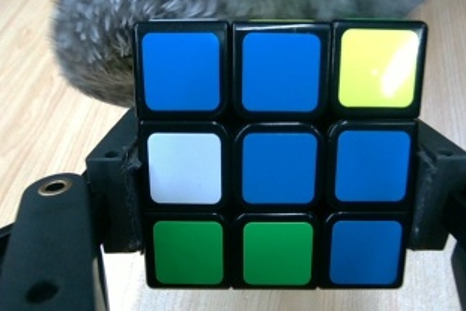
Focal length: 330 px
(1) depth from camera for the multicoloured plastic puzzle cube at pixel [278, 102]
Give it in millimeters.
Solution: 73 mm
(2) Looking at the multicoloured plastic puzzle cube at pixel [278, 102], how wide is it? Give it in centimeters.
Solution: 6 cm
